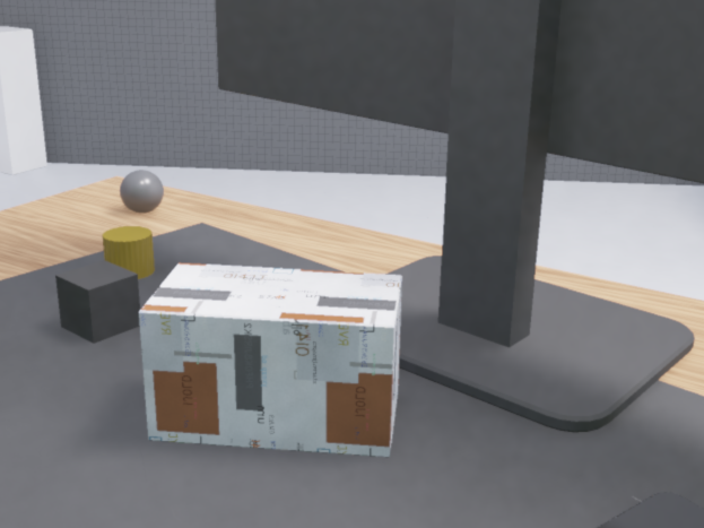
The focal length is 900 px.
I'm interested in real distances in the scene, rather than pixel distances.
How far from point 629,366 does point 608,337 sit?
0.041 metres

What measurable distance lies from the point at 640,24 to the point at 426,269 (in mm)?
263

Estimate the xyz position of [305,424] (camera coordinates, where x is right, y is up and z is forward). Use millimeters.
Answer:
(-24, -82, 460)

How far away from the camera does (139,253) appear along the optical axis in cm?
67.8

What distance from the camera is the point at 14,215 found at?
823 millimetres

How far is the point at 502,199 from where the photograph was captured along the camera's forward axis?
53.5cm

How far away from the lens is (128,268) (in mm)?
677

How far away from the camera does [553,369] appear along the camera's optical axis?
0.535m

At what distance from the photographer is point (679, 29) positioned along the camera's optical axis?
466 mm

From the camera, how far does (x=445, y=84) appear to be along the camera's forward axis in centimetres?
57.2

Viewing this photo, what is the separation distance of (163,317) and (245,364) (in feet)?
0.155

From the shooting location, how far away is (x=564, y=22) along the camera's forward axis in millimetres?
507

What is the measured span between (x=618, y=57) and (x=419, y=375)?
217 mm

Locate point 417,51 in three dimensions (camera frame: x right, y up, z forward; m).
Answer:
(0.042, 0.137, 0.579)

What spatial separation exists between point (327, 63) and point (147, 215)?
0.912 ft

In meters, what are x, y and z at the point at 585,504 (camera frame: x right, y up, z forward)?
(0.112, -0.115, 0.427)

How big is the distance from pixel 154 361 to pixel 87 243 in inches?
13.01

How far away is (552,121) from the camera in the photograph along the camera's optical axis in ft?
1.736
